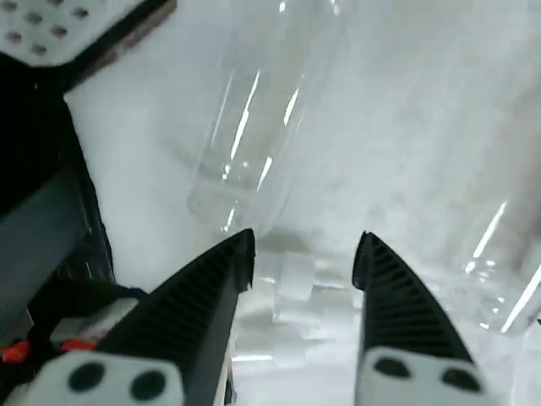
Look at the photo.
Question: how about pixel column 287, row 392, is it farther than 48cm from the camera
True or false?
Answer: False

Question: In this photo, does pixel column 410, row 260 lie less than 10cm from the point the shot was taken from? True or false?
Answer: False

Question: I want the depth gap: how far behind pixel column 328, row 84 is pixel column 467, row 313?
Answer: 5.6cm

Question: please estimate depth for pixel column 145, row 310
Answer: 9.5cm

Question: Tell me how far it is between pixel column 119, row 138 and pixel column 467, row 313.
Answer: 20.5cm

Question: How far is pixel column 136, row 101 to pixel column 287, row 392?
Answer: 18.8cm

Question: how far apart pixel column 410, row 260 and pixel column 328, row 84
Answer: 10.1cm

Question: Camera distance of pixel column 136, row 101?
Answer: 16.4cm

